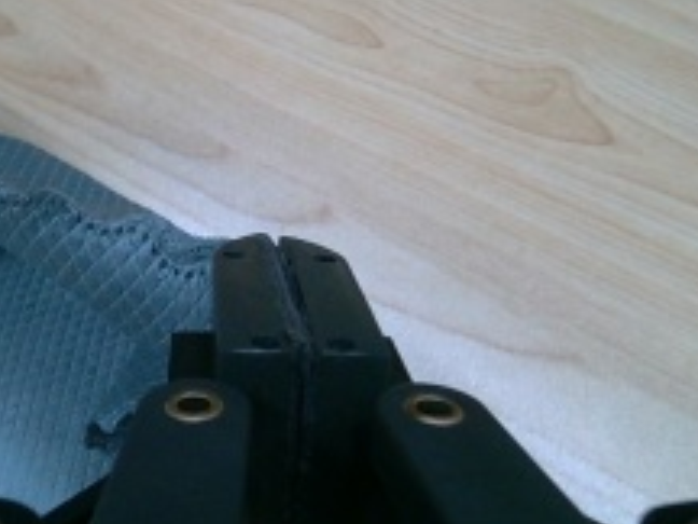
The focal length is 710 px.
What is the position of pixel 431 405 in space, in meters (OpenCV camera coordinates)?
(0.008, 0.015, 0.076)

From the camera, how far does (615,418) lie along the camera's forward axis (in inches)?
6.33

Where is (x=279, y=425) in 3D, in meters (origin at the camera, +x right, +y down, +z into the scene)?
(-0.008, 0.018, 0.079)

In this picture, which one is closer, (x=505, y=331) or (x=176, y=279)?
(x=176, y=279)

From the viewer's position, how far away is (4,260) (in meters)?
0.161

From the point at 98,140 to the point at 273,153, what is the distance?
0.160 feet

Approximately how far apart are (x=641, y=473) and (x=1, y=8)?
217 millimetres

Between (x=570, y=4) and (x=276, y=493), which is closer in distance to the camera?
(x=276, y=493)

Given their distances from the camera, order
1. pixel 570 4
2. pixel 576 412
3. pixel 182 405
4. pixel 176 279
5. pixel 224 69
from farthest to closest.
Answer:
1. pixel 570 4
2. pixel 224 69
3. pixel 576 412
4. pixel 176 279
5. pixel 182 405

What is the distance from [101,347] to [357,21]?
126 millimetres

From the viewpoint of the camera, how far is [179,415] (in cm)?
6.8

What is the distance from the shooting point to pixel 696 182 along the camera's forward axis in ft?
0.638

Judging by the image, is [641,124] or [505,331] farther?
[641,124]

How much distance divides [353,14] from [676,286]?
11.5cm

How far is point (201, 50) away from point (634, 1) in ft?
0.422

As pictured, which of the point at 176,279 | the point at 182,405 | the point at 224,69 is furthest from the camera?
the point at 224,69

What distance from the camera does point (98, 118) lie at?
0.624 feet

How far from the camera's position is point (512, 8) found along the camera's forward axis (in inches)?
8.76

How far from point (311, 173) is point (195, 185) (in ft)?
0.101

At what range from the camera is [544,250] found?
181 mm

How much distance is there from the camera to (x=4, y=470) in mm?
135

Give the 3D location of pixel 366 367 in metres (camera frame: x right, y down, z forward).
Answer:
(0.002, 0.012, 0.079)

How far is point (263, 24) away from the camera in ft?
0.698
